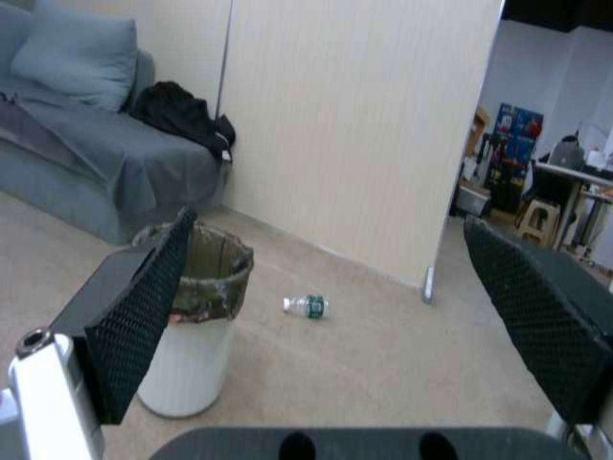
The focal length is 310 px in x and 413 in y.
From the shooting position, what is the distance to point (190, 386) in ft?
2.10

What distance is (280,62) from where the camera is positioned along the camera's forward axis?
5.478 feet

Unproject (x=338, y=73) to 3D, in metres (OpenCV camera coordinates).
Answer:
(0.156, -0.618, 1.612)

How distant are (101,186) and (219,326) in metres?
0.81

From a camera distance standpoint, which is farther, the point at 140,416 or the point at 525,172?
the point at 525,172

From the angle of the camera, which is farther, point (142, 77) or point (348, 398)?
point (142, 77)

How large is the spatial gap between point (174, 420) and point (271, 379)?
257 millimetres

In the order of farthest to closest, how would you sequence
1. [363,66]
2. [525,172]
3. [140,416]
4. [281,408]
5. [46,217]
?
[525,172]
[363,66]
[46,217]
[281,408]
[140,416]

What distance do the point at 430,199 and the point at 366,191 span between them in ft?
1.06

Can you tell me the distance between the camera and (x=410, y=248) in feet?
5.44

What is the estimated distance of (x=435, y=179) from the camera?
1.58 metres

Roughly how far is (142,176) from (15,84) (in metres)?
0.87

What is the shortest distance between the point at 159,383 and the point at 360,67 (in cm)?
140.1

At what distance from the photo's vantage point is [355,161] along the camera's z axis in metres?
1.66

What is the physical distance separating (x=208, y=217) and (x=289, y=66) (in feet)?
2.44

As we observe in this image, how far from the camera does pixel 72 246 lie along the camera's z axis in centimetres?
109.3

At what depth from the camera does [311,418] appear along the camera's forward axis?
0.76 metres

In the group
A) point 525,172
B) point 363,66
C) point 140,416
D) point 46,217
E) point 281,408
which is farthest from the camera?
point 525,172

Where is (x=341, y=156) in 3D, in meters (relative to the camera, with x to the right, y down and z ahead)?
(0.178, -0.308, 1.678)

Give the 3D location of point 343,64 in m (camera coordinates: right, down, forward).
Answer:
(0.184, -0.646, 1.600)

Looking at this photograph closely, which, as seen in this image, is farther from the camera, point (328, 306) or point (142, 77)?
point (142, 77)

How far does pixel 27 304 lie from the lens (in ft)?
2.67

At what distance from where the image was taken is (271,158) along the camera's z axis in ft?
5.81
